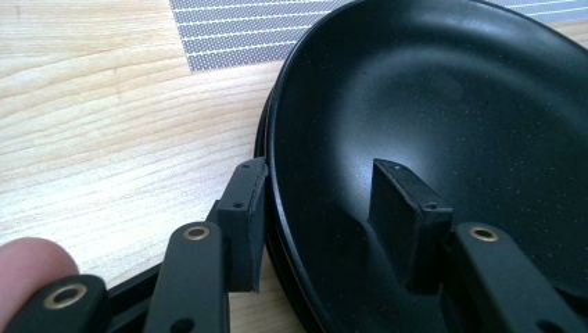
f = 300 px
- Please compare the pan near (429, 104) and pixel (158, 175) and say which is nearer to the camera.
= pixel (158, 175)
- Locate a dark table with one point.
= Dark table not visible.
